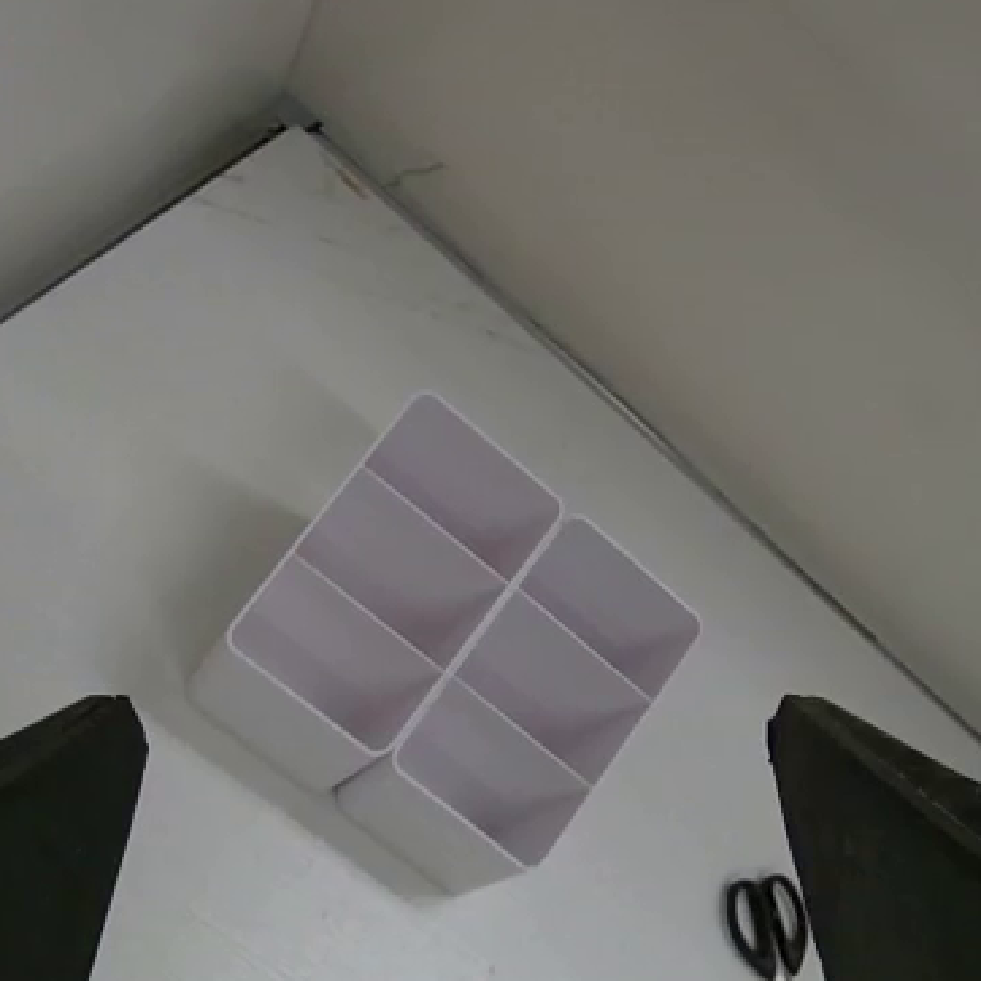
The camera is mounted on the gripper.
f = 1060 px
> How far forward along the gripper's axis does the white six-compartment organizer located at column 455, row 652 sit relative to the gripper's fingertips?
221mm
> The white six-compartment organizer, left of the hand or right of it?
Left
